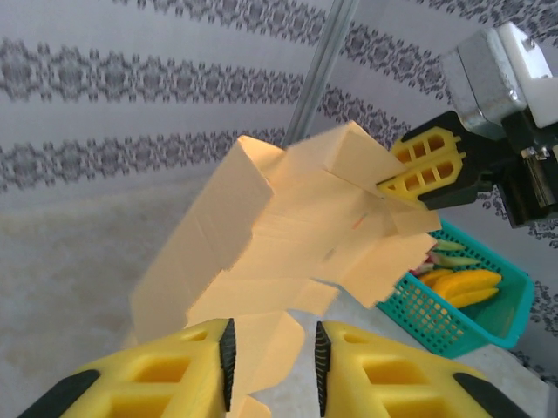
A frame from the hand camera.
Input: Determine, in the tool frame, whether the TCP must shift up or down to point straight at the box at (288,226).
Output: Down
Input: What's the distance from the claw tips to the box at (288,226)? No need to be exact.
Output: Approx. 146 mm
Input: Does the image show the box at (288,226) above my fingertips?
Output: Yes
